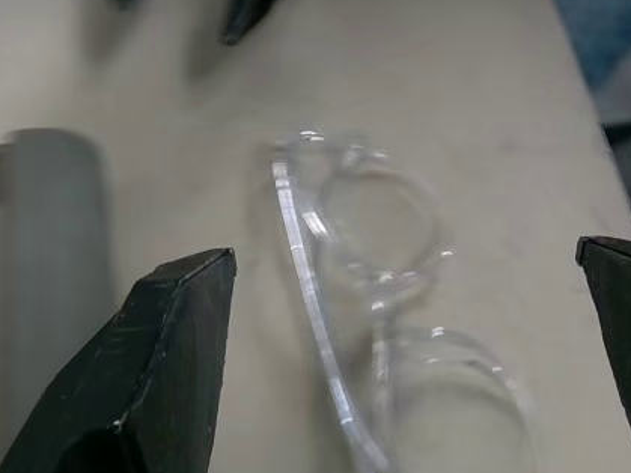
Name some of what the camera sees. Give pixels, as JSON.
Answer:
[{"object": "clear glasses", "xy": [371, 283]}]

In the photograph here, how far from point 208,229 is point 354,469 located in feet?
0.253

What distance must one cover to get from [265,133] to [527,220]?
8.6cm

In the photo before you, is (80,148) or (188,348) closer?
(188,348)

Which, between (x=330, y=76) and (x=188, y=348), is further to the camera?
(x=330, y=76)

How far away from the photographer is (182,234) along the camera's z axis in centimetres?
17.5

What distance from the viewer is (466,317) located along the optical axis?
162 mm

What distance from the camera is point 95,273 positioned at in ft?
0.527

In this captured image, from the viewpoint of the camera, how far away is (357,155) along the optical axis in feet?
0.612

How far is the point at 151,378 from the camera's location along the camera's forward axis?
66 millimetres

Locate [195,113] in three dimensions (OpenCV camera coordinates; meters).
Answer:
(-0.040, -0.041, 0.196)

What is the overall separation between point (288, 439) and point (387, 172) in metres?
0.083

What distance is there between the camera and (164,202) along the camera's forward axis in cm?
18.0

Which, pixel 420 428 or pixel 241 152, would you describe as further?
pixel 241 152

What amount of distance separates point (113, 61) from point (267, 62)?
0.177 feet

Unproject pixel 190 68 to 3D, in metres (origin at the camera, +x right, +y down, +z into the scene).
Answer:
(-0.043, -0.058, 0.204)

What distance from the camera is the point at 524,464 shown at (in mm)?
145

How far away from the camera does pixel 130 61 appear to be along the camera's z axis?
20.7 cm
